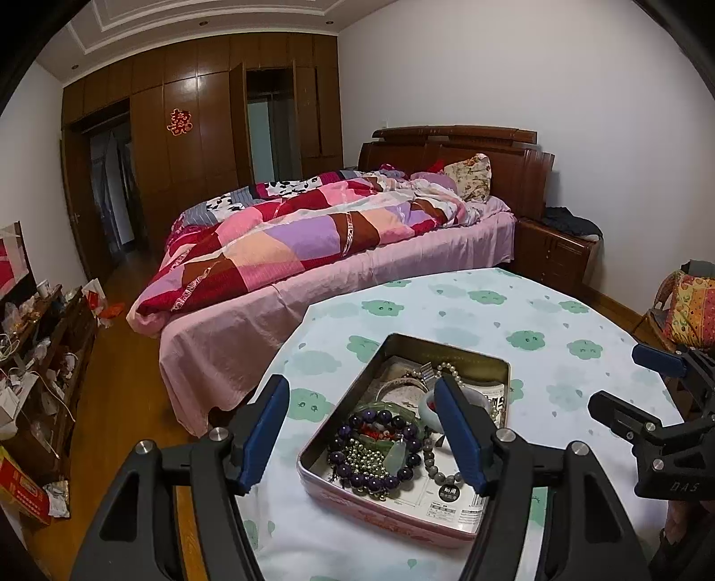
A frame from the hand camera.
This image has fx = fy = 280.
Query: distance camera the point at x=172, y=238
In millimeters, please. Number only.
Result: 1298
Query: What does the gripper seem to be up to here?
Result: It seems to be reaching for the open container of beaded jewelry on the table.
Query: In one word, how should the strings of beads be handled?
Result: Gently
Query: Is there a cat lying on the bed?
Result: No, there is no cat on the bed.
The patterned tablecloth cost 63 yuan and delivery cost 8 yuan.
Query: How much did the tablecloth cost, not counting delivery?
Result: 63 yuan
